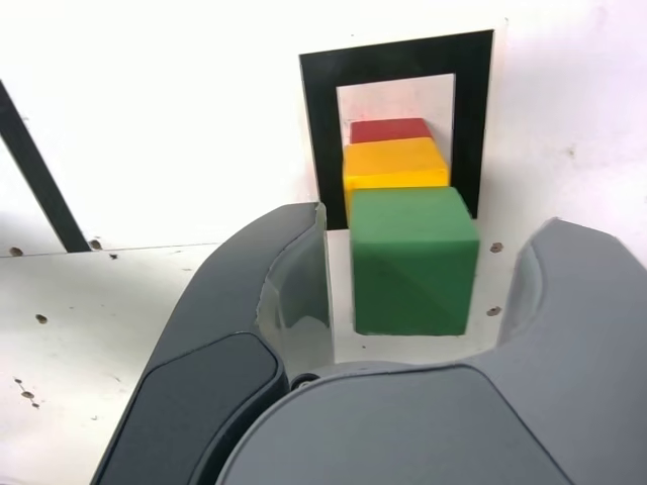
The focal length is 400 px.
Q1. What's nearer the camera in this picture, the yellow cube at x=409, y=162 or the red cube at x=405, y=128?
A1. the yellow cube

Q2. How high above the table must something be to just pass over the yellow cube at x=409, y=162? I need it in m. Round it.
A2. 0.08m

